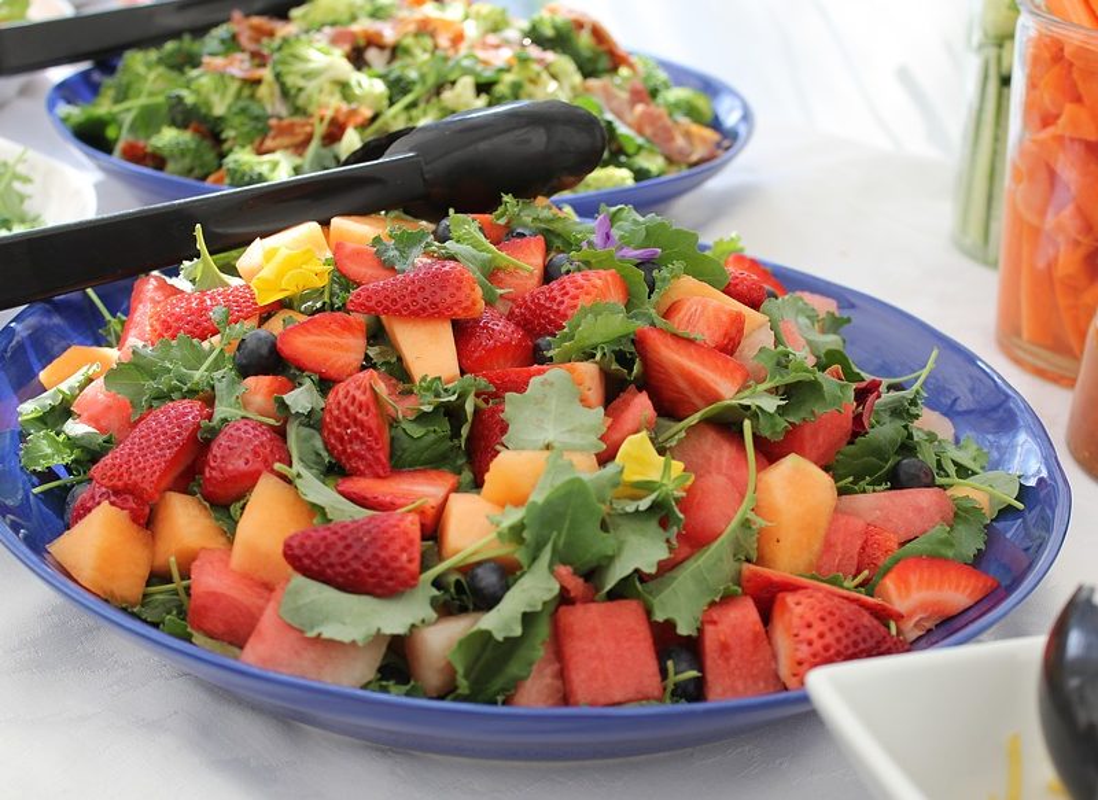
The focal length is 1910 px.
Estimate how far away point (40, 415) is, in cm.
67.1
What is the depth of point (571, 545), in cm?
56.9
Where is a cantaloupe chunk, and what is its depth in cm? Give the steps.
Location: (793, 513)
Opposite edges: (788, 571), (799, 456)
Apparent span = sqrt((799 - 788)^2 + (571 - 456)^2) = 116 px
Physical span ≈ 3.7 cm
Distance from the camera = focal length * physical span / apparent span = 1910 * 3.7 / 116 = 60.9 cm
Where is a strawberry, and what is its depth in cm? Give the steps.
Location: (824, 633)
Opposite edges: (767, 633), (906, 642)
Apparent span = sqrt((906 - 767)^2 + (642 - 633)^2) = 139 px
Physical span ≈ 4.1 cm
Distance from the camera = focal length * physical span / apparent span = 1910 * 4.1 / 139 = 56.3 cm
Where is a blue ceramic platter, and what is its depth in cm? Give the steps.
Location: (583, 203)
Opposite edges: (62, 137), (737, 148)
Apparent span = sqrt((737 - 62)^2 + (148 - 137)^2) = 675 px
Physical span ≈ 33.7 cm
Distance from the camera = focal length * physical span / apparent span = 1910 * 33.7 / 675 = 95.4 cm
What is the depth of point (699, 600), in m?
0.575
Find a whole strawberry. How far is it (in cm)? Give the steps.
Location: (360, 553)
Opposite edges: (283, 555), (419, 553)
Apparent span = sqrt((419 - 283)^2 + (555 - 553)^2) = 136 px
Physical span ≈ 4.0 cm
Distance from the camera = focal length * physical span / apparent span = 1910 * 4.0 / 136 = 56.2 cm
